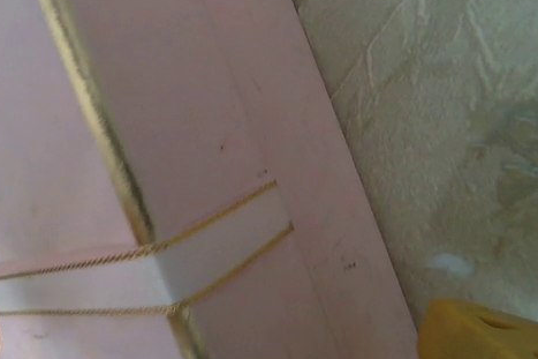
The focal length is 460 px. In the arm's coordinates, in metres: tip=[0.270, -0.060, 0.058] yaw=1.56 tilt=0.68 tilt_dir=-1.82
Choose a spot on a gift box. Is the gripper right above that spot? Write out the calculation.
Gift box: at (111, 155)
Where the gripper would land: (208, 319)
Gap right in the image ≈ 0.001 m
Gap up in the image ≈ 0.041 m
Image right, in the arm's axes = (cos(yaw), sin(yaw)) = (cos(1.56), sin(1.56)) = (0.011, 1.000)
Image up, in the arm's axes = (-sin(yaw), cos(yaw)) = (-1.000, 0.011)
Move = gap right × image right + gap up × image up = 0.001 × (0.011, 1.000) + 0.041 × (-1.000, 0.011) = (-0.041, 0.001) m
Target = tip + move = (0.270, -0.060) + (-0.041, 0.001) = (0.229, -0.059) m
Distance to move = √((-0.041)² + 0.001²) = 0.041 m
Lined up (within 0.02 m)? 0.041 ≥ 0.02, so no
